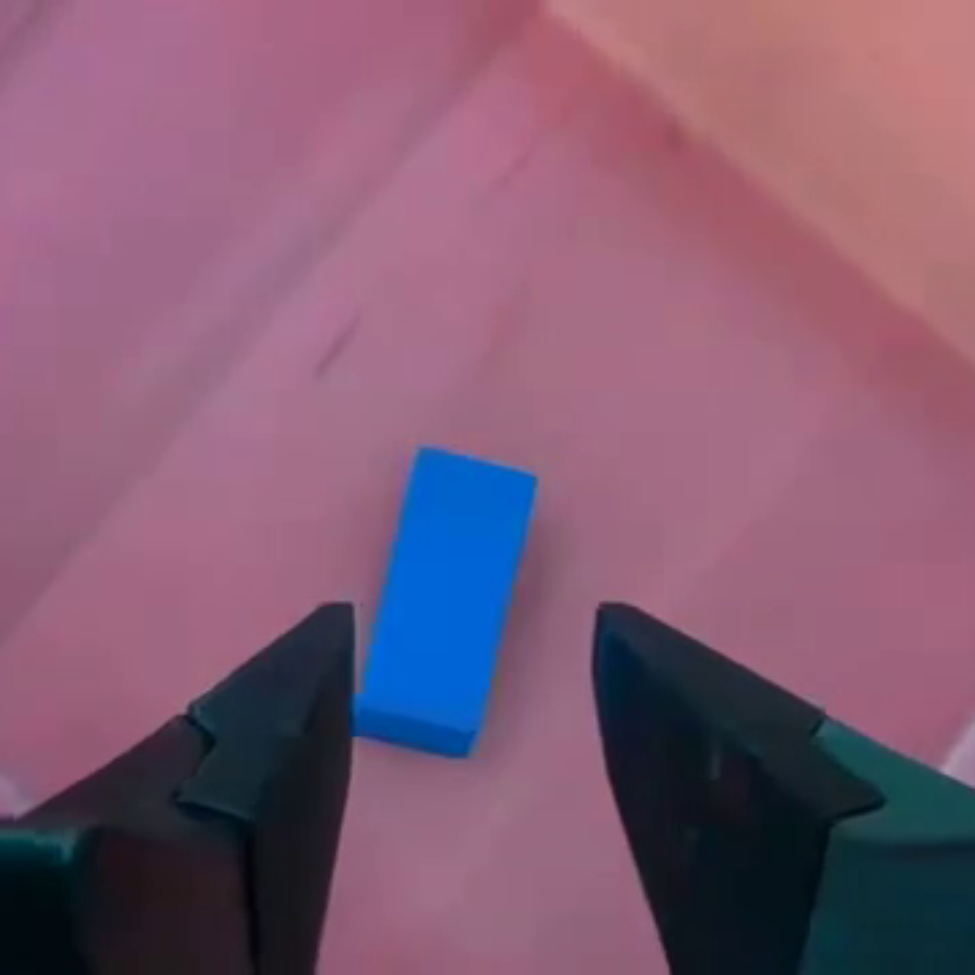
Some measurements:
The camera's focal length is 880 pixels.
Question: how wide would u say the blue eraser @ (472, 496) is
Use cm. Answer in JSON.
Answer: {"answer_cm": 2.0}

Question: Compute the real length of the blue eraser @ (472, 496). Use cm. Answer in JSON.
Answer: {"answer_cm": 4.9}

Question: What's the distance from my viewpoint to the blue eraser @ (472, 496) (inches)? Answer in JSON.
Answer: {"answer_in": 5.7}

